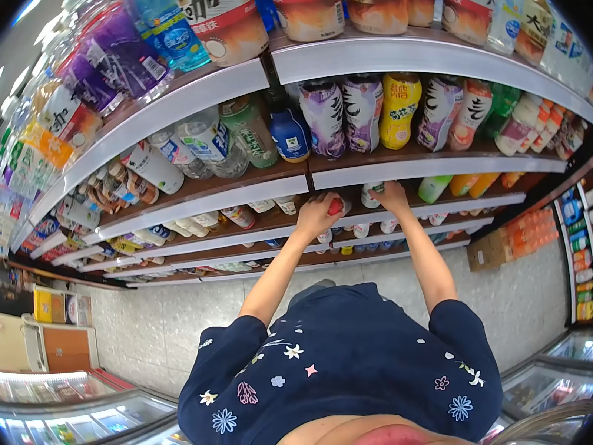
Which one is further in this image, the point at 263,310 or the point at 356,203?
the point at 356,203

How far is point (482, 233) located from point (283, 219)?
1.350 metres

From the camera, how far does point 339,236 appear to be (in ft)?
3.410

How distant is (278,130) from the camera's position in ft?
1.221

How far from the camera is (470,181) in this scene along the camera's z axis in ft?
1.817

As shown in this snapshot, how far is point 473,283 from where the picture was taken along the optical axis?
1255 mm

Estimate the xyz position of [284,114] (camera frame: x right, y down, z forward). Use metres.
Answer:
(-0.018, -0.179, 0.347)

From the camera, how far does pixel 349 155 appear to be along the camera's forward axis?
430 millimetres

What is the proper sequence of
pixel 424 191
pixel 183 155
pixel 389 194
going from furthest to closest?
pixel 424 191 → pixel 389 194 → pixel 183 155

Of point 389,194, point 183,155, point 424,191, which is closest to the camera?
point 183,155

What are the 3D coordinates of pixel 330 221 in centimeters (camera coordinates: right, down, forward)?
(8.3, -0.2, 55.1)

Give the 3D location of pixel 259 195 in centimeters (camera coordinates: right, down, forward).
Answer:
(-10.2, -7.5, 61.6)

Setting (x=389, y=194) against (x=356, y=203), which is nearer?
(x=389, y=194)

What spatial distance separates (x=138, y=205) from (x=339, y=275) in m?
1.296

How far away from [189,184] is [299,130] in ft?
1.020

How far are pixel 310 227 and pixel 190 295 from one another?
5.633 ft

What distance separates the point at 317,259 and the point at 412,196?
0.728 meters

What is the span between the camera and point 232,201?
0.590 meters

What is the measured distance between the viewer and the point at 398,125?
0.352 m

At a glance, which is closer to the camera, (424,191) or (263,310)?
(263,310)

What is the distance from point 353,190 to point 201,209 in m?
0.461

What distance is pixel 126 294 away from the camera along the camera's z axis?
2.045 metres

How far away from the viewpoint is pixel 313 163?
44.6 centimetres
